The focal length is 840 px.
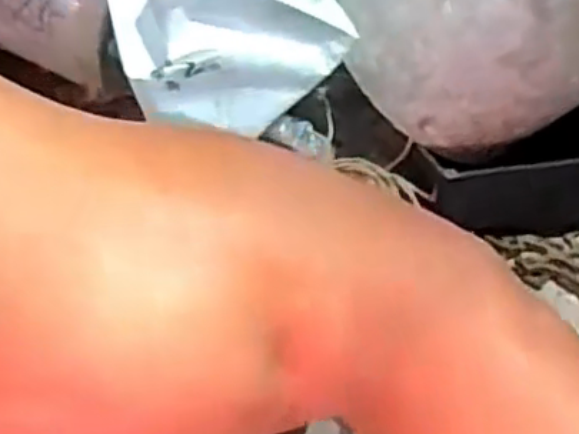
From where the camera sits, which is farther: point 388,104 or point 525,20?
point 388,104

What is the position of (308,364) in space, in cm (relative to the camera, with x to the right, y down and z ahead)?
(0.6, 4.4, 25.0)

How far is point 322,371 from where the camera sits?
0.251m

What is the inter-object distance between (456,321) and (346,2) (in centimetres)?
65.1

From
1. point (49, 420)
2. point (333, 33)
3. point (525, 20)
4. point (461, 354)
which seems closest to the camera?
point (49, 420)

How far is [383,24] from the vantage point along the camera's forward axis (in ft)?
2.695

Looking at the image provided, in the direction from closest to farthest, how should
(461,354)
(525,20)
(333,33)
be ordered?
(461,354) < (525,20) < (333,33)

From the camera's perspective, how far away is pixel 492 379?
25.4cm

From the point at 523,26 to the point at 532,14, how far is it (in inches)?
0.50

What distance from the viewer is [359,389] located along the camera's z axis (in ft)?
0.831

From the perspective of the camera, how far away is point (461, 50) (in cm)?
78.2

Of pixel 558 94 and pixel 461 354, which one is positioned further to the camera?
pixel 558 94

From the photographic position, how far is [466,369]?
25.5cm

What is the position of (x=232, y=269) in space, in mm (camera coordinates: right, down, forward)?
(-16, 15, 242)

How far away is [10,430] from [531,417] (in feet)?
0.481

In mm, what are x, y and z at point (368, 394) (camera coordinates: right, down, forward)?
(24, 53, 254)

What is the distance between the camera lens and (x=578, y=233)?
92.4 centimetres

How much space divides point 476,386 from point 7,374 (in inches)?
5.25

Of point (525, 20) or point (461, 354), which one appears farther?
point (525, 20)

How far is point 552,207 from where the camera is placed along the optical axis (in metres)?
0.895

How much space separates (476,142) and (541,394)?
62.8cm

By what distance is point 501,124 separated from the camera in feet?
2.704

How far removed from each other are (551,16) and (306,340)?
563 mm
